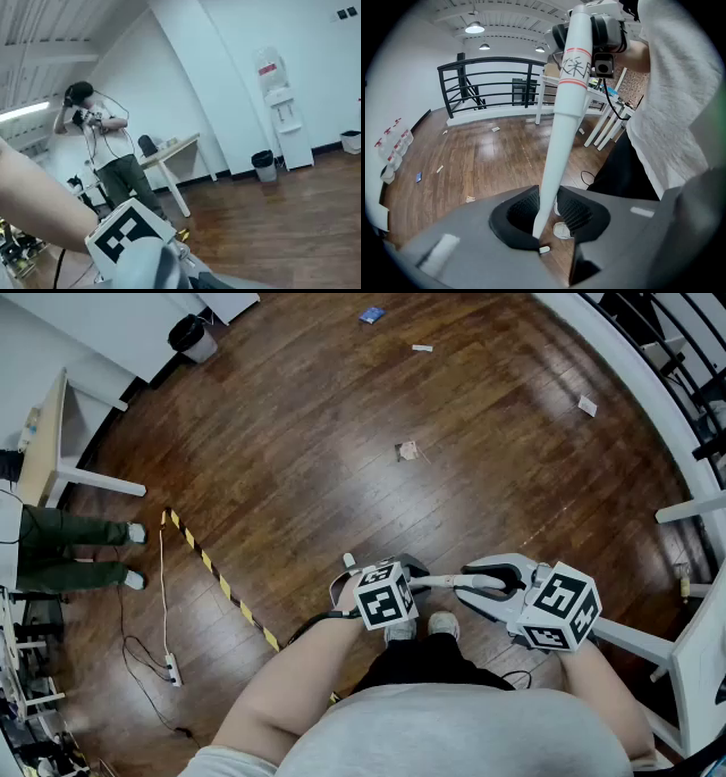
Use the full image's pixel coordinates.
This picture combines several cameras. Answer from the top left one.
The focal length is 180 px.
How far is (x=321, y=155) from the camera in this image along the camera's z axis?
5.984 feet

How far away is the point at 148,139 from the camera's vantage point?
2.927 metres

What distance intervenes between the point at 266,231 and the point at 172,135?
195.3 cm

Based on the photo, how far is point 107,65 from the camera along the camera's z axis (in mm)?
2931

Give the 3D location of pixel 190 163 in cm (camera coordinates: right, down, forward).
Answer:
(15.7, 28.2, 279.2)

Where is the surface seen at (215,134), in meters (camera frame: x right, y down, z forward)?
(0.432, -0.131, 2.235)

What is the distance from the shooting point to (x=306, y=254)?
0.788 m

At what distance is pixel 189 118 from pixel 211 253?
1.820 m

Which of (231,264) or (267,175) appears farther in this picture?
(267,175)

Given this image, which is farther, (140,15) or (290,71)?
(140,15)

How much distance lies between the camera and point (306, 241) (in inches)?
34.59

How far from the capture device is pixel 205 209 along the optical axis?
1.875 metres

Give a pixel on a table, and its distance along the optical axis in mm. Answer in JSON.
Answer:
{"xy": [171, 151], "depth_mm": 2159}

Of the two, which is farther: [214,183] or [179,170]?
[179,170]

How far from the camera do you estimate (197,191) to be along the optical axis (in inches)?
98.10

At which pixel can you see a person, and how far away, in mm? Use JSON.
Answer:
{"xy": [97, 143], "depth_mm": 1654}

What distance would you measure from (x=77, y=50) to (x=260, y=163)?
10.323 ft

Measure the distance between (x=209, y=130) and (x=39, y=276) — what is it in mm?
3278

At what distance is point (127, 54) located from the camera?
2.703 m
